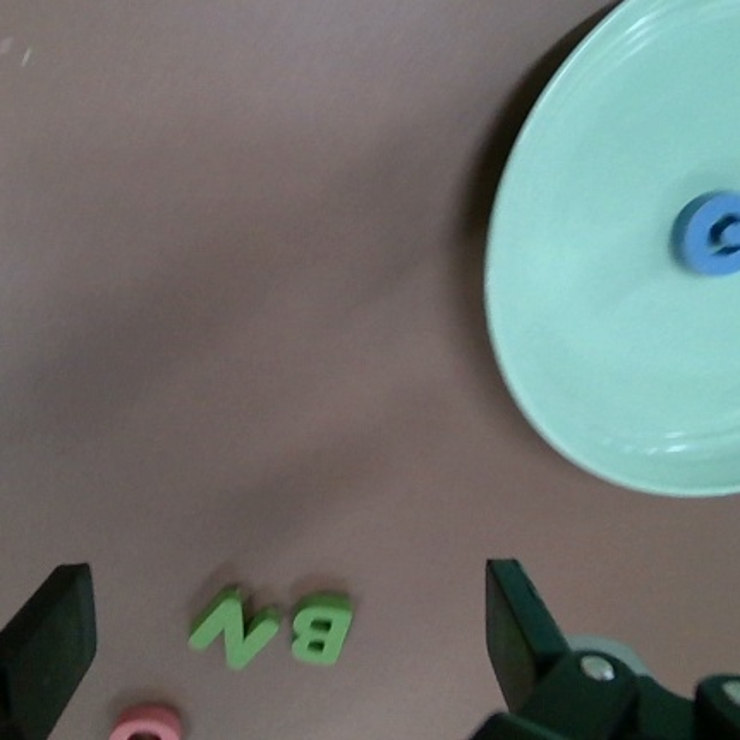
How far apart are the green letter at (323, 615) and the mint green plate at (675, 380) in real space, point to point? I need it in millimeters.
178 millimeters
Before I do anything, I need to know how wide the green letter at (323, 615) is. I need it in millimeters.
24 millimeters
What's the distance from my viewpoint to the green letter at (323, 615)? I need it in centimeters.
29.0 centimeters
